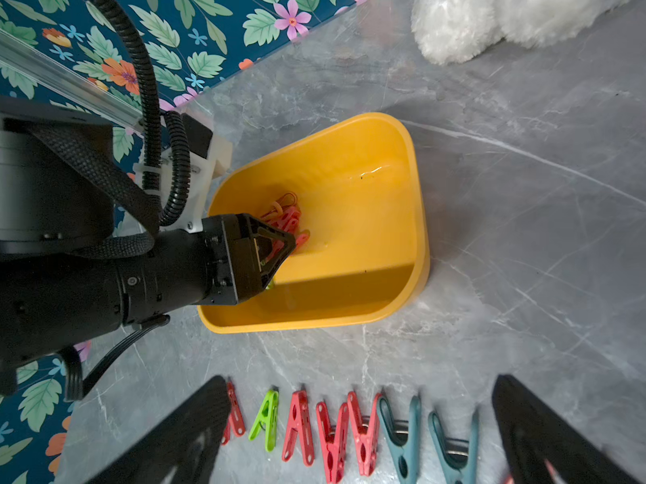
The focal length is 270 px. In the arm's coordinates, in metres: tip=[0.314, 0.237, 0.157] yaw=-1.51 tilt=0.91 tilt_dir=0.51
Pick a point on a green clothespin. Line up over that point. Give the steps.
Green clothespin: pixel (265, 420)
Spot straight below the gripper: (445, 361)
Offset right in the picture ≈ -0.180 m
Offset up in the picture ≈ -0.060 m
Picture right, in the arm's axes = (cos(yaw), sin(yaw)) = (cos(-1.51), sin(-1.51)) = (0.061, -0.998)
Picture up, in the arm's axes = (-sin(yaw), cos(yaw)) = (0.998, 0.061)
Move = offset right × picture right + offset up × picture up = -0.180 × (0.061, -0.998) + (-0.060) × (0.998, 0.061) = (-0.071, 0.176) m
New position = tip + move = (0.314, 0.237) + (-0.071, 0.176) = (0.243, 0.413) m
Length of the move = √((-0.071)² + 0.176²) = 0.190 m
Lined up before moving (within 0.02 m)? 0.190 ≥ 0.02, so no
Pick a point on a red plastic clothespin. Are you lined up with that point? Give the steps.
Red plastic clothespin: pixel (365, 432)
Spot straight below the gripper: (445, 361)
Offset right in the picture ≈ -0.069 m
Offset up in the picture ≈ -0.055 m
Picture right, in the arm's axes = (cos(yaw), sin(yaw)) = (cos(-1.51), sin(-1.51)) = (0.061, -0.998)
Picture up, in the arm's axes = (-sin(yaw), cos(yaw)) = (0.998, 0.061)
Move = offset right × picture right + offset up × picture up = -0.069 × (0.061, -0.998) + (-0.055) × (0.998, 0.061) = (-0.059, 0.066) m
New position = tip + move = (0.314, 0.237) + (-0.059, 0.066) = (0.255, 0.303) m
Length of the move = √((-0.059)² + 0.066²) = 0.089 m
Lined up (within 0.02 m)? 0.089 ≥ 0.02, so no
